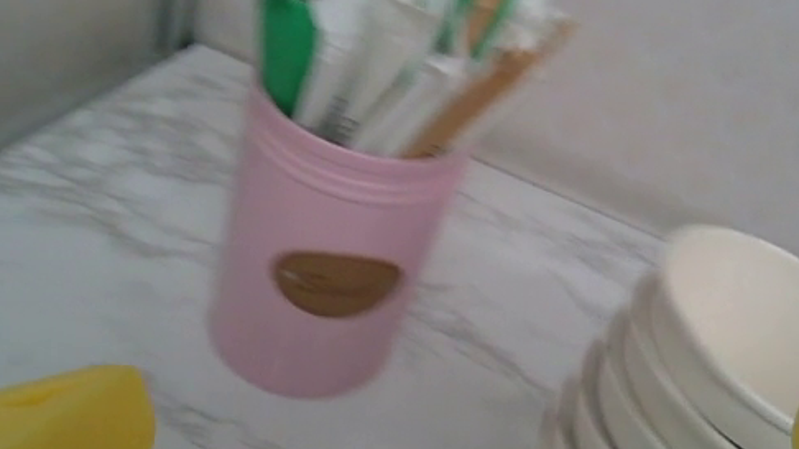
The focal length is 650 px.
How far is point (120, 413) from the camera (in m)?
0.088
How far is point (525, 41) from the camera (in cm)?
27.5
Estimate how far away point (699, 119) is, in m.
0.547
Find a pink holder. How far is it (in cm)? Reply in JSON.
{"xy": [332, 224], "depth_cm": 26.7}
